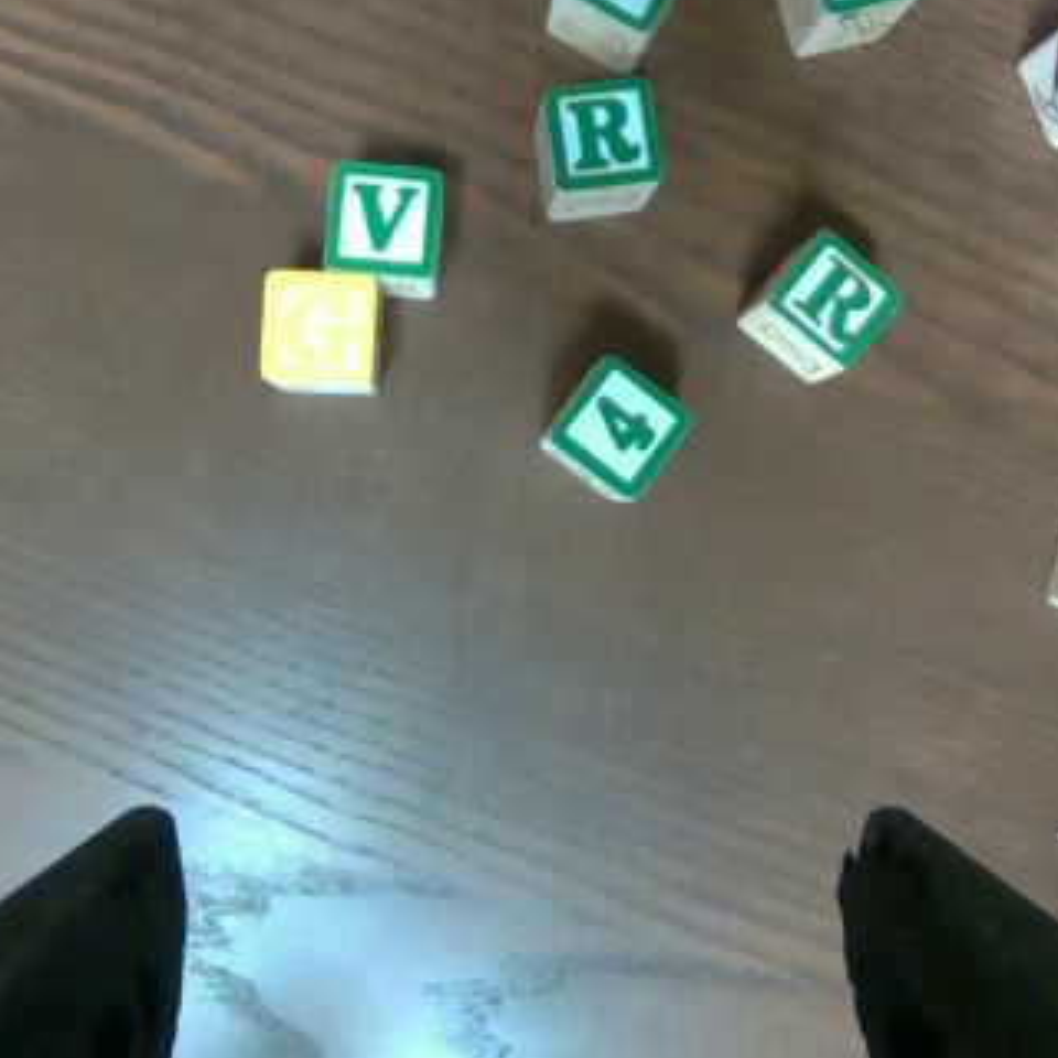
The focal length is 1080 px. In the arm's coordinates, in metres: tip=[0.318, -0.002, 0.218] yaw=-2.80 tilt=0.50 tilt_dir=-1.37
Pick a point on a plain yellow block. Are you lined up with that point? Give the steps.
Plain yellow block: at (319, 305)
Spot straight below the gripper: (445, 628)
Gap right in the image ≈ -0.035 m
Gap up in the image ≈ 0.090 m
Image right, in the arm's axes = (cos(yaw), sin(yaw)) = (cos(-2.80), sin(-2.80)) = (-0.942, -0.335)
Image up, in the arm's axes = (-sin(yaw), cos(yaw)) = (0.335, -0.942)
Move = gap right * image right + gap up * image up = -0.035 * (-0.942, -0.335) + 0.090 * (0.335, -0.942) = (0.063, -0.073) m
New position = tip + move = (0.318, -0.002) + (0.063, -0.073) = (0.381, -0.075) m
Distance to move = sqrt(0.063^2 + (-0.073)^2) = 0.096 m
Lined up (within 0.02 m)? 0.096 >= 0.02, so no
